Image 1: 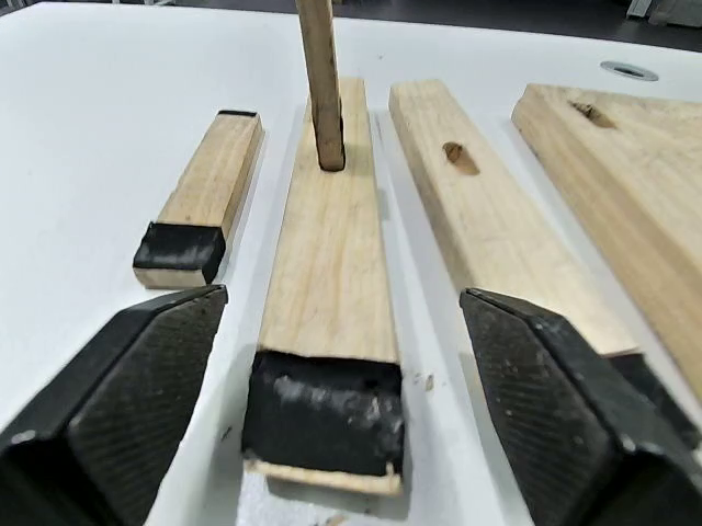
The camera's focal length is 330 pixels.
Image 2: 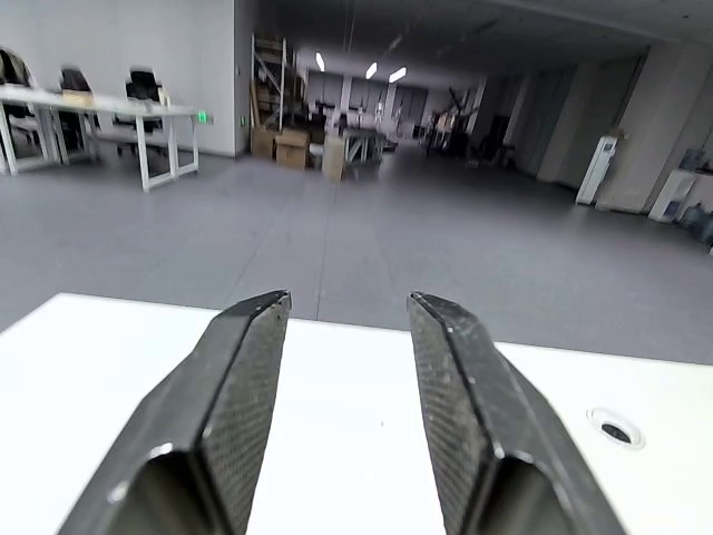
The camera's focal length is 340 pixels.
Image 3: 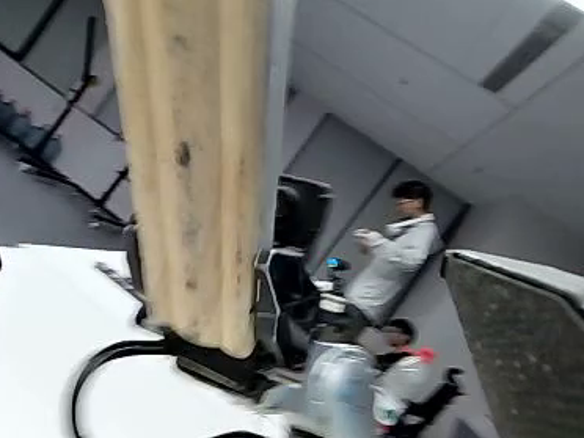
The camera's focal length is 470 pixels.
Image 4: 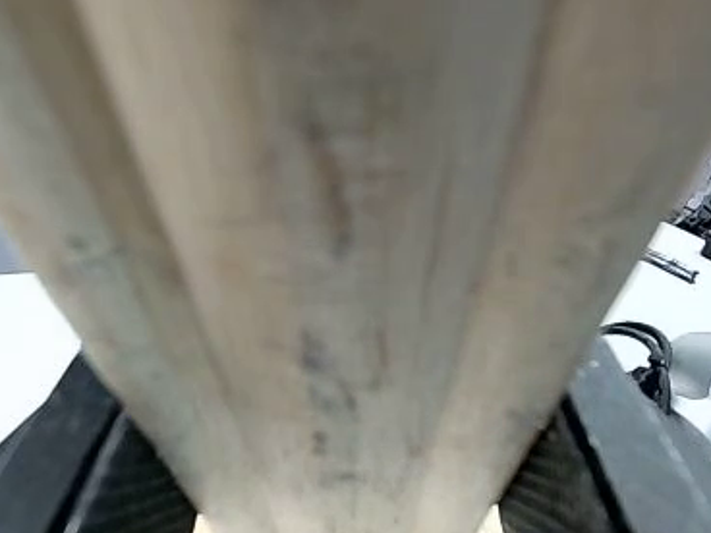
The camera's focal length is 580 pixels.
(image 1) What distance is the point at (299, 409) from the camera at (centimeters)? 8.1
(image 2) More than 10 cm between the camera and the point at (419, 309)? No.
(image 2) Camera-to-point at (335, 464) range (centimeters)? 30.0
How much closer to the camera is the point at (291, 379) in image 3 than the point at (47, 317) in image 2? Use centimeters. 13.6
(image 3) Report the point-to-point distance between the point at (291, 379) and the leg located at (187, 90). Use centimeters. 17.8
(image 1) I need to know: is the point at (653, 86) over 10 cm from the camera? Yes.
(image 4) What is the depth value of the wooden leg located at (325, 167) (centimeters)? 3.6
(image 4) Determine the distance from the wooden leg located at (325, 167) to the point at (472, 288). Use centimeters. 1.6
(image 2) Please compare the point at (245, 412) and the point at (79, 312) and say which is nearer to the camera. point at (245, 412)
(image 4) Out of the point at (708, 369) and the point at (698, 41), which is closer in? point at (698, 41)
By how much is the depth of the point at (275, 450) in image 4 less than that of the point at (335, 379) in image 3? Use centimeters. 22.2
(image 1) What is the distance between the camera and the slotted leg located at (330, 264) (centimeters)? 10.9
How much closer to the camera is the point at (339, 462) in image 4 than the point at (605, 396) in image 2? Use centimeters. 37.2
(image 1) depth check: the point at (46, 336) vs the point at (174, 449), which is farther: point at (46, 336)
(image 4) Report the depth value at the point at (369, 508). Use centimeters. 6.9
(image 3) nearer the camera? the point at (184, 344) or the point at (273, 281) point at (273, 281)
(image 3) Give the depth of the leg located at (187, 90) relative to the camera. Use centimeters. 15.6
